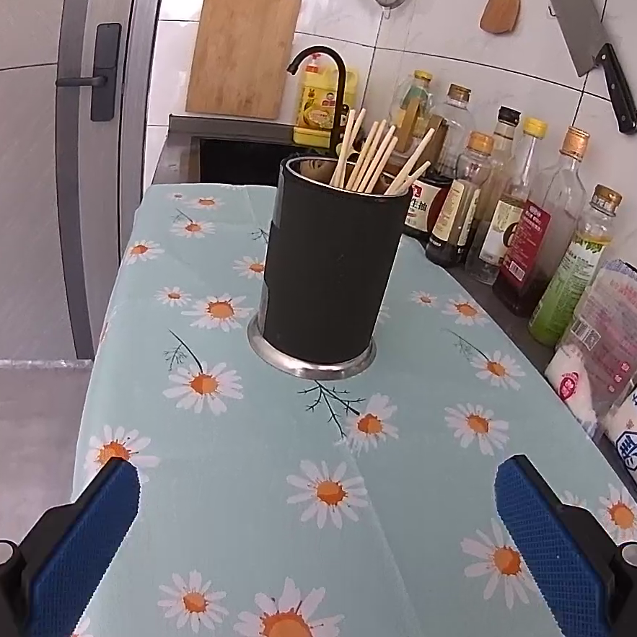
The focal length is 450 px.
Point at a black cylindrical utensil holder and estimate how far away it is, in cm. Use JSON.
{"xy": [330, 270], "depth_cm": 32.9}
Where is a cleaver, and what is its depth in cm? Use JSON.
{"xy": [589, 39], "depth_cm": 40.7}
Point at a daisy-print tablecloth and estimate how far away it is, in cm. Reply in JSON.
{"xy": [247, 504], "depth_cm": 26.7}
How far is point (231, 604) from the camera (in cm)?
20.9
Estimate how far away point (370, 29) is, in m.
1.02
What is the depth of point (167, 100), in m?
1.03
